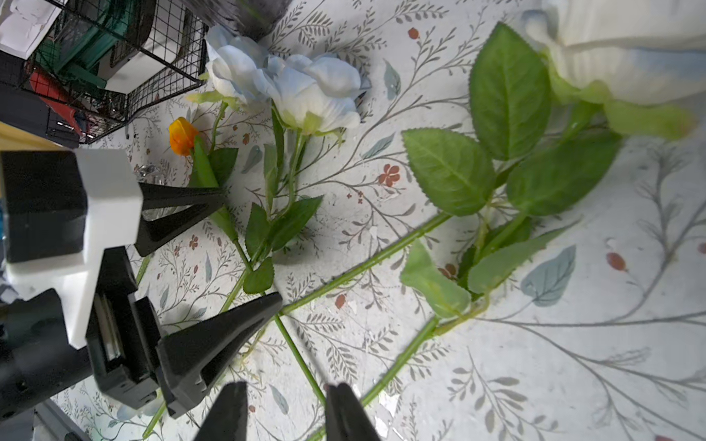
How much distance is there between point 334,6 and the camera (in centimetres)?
29.5

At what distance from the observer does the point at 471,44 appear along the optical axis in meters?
0.233

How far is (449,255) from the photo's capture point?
22.9 cm

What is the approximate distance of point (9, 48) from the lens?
328mm

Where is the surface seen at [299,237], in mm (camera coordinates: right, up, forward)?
(-48, -13, 293)

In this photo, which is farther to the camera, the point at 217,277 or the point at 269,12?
the point at 217,277

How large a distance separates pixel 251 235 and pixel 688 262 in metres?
0.277

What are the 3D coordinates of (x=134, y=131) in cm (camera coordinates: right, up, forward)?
(-34.7, 13.1, 49.0)

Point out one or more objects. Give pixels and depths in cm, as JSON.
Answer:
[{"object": "small orange bud", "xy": [181, 135], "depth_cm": 35.8}, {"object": "large bluish-white rose", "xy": [660, 18], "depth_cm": 14.7}]

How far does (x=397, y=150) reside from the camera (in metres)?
0.253

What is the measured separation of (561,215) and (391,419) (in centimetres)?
15.1

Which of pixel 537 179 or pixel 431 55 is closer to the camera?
pixel 537 179

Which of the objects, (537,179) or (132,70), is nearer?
(537,179)

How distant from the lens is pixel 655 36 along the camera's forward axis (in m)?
0.152

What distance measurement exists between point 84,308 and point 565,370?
0.236m

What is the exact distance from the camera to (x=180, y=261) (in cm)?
38.4

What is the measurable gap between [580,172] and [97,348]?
0.253 m

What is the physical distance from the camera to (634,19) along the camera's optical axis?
15.1 centimetres
